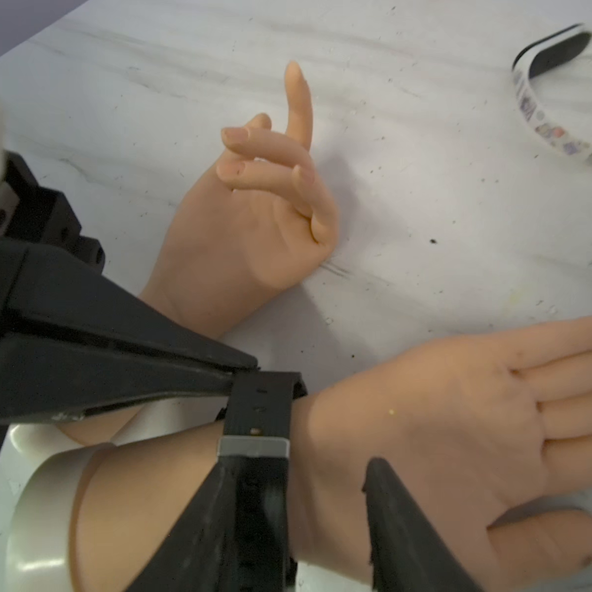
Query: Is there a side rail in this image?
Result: No
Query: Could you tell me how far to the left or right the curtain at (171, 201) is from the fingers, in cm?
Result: No curtain visible
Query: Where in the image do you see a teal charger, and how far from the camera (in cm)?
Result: Can't see any teal charger
